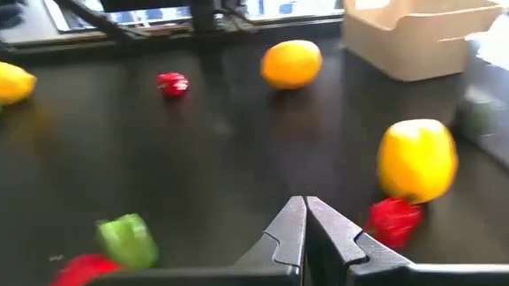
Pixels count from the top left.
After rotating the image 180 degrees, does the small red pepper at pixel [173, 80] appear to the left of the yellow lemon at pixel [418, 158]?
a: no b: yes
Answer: a
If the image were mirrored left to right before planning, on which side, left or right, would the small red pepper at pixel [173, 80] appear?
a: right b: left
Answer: a
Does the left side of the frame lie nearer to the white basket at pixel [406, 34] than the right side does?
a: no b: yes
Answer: a
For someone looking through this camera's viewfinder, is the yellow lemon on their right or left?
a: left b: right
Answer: b
